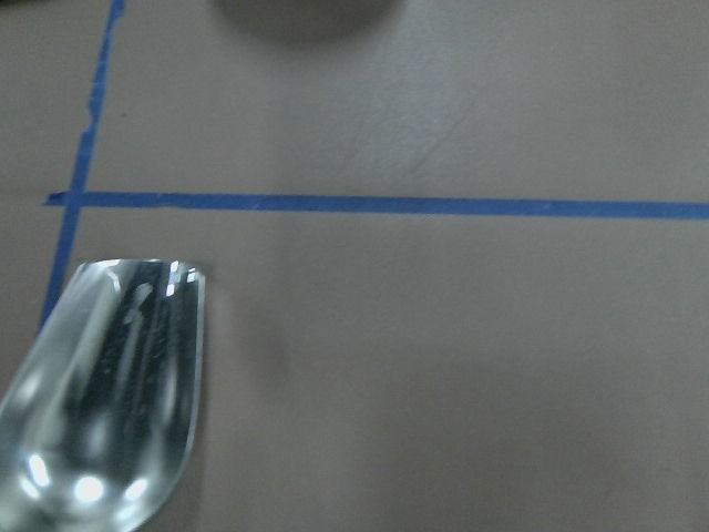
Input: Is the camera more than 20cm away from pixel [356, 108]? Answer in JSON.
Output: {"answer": true}
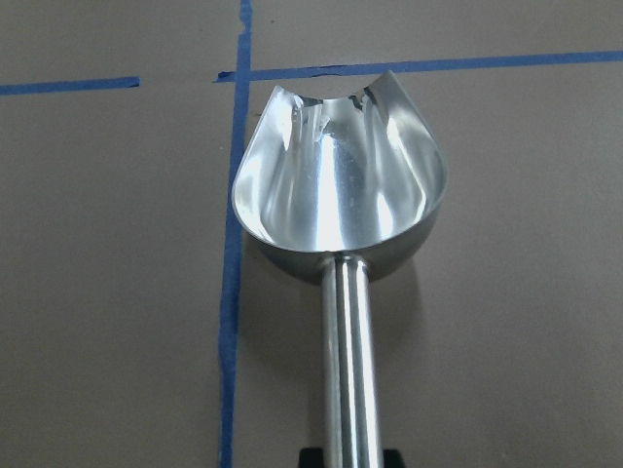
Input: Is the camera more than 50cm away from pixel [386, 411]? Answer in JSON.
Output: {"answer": false}
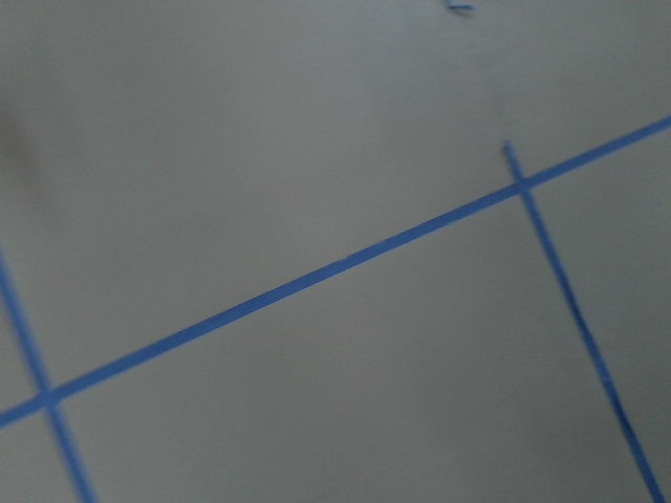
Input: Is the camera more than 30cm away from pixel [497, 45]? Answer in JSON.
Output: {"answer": true}
